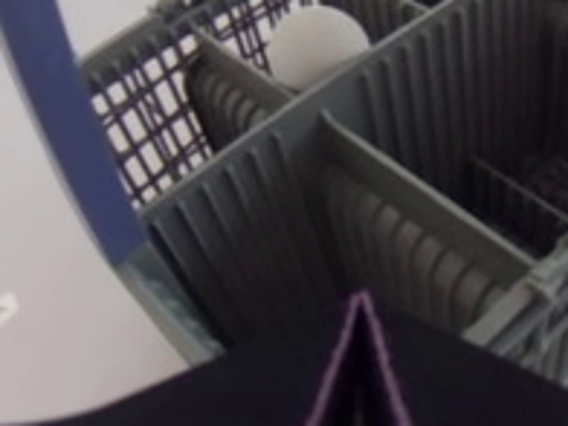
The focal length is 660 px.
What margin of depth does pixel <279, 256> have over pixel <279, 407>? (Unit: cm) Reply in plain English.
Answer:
The front-to-back separation from pixel <279, 407> back to pixel <279, 256> is 11.8cm.
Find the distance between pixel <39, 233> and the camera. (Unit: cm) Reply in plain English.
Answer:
The distance between the lens and pixel <39, 233> is 31.8cm.
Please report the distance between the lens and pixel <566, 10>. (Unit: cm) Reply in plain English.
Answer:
Relative to the camera, pixel <566, 10> sits at a depth of 19.1cm.
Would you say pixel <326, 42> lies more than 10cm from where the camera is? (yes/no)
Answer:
yes
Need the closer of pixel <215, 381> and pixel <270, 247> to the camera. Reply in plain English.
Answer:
Pixel <215, 381> and pixel <270, 247> differ in depth, and the closer of them is pixel <215, 381>.
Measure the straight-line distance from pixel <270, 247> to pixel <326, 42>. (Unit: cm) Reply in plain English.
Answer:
Measured in 3D, the distance from pixel <270, 247> to pixel <326, 42> is 6.3cm.
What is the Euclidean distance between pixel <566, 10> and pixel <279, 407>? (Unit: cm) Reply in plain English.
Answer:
Measured in 3D, the distance from pixel <566, 10> to pixel <279, 407> is 17.7cm.
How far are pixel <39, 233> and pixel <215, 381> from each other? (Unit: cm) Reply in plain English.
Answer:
The distance from pixel <39, 233> to pixel <215, 381> is 27.2cm.
